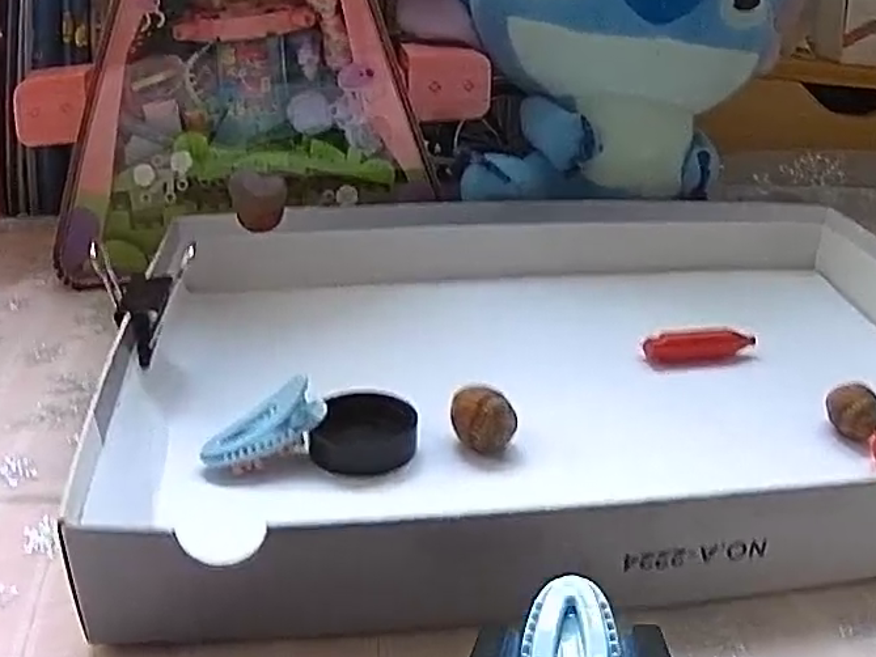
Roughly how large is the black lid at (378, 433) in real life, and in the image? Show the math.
True size: about 3.3 cm
Edge pixels: (309, 433), (417, 433)
Size in pixels = 417 - 309 = 108 px
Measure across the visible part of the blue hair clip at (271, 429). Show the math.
True size: about 3.4 cm
Edge pixels: (218, 469), (313, 399)
Size in pixels = sqrt((313 - 218)^2 + (469 - 399)^2) = 118 px
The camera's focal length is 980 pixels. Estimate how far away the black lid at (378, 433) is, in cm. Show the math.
Depth = focal length * true size / size in pixels = 980 * 3.3 / 108 = 29.9 cm
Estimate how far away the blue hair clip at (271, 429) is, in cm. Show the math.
Depth = focal length * true size / size in pixels = 980 * 3.4 / 118 = 28.2 cm
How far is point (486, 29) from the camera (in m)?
0.430
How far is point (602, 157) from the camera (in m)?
0.436
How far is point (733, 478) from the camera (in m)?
0.295
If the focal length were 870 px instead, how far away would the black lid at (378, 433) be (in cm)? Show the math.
Depth = focal length * true size / size in pixels = 870 * 3.3 / 108 = 26.6 cm
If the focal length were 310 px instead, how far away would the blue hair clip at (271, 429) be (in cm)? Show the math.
Depth = focal length * true size / size in pixels = 310 * 3.4 / 118 = 8.9 cm
